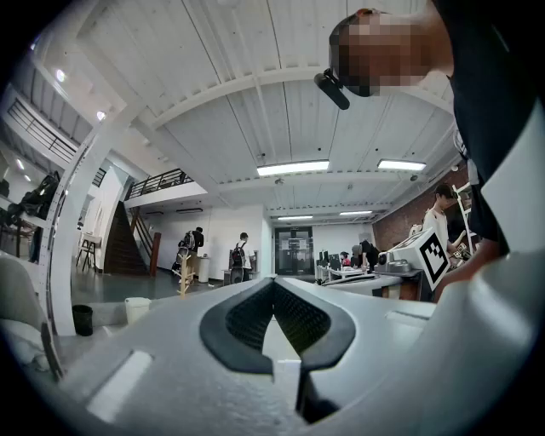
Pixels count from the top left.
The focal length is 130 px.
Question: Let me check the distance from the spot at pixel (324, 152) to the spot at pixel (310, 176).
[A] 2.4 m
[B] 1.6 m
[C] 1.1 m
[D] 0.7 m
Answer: D

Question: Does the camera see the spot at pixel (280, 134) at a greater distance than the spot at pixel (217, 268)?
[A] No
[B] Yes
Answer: A

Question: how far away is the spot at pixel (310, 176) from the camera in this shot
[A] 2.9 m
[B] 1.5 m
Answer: A

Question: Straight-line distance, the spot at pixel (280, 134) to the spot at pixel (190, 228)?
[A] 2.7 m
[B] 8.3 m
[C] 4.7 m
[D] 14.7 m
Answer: C

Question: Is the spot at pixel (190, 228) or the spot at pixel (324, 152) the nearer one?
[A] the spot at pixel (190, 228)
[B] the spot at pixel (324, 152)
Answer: B

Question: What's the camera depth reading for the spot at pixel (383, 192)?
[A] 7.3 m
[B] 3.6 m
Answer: B

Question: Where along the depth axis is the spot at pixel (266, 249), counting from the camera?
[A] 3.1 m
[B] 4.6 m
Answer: B

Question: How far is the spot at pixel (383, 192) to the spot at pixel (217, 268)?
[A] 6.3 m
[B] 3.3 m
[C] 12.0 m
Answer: A

